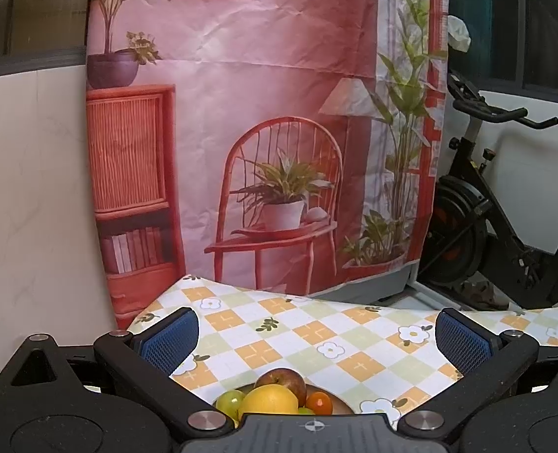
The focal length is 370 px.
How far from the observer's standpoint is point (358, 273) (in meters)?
1.354

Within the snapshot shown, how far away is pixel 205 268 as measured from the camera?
1014 millimetres

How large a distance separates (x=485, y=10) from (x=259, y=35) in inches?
58.60

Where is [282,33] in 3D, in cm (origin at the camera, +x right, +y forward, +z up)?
(-0.1, 90.1, 52.0)

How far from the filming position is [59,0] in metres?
0.877

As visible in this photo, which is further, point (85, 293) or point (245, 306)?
point (85, 293)

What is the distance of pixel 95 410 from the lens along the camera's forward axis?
0.198 feet

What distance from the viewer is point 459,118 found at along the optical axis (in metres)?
1.400

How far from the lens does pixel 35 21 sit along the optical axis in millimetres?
862

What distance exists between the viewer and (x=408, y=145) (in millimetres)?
1285

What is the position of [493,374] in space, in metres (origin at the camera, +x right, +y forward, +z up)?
(0.048, 0.069, -0.034)

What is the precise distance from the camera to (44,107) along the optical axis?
90.4 cm

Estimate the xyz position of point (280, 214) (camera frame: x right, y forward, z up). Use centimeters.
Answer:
(0.5, 109.2, 3.6)

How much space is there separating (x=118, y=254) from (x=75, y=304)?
0.444 m

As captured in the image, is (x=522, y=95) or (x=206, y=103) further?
(x=522, y=95)

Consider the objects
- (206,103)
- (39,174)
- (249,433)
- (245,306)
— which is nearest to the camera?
(249,433)

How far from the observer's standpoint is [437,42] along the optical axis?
1198 millimetres

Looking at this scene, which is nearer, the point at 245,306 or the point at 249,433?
the point at 249,433

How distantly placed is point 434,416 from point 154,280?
0.954 meters

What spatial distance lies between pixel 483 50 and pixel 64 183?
2005 millimetres

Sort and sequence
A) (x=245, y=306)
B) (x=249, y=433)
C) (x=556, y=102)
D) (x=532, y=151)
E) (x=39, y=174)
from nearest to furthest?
(x=249, y=433) → (x=245, y=306) → (x=39, y=174) → (x=556, y=102) → (x=532, y=151)

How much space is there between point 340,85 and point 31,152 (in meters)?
0.969

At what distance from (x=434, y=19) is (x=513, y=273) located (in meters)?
1.056
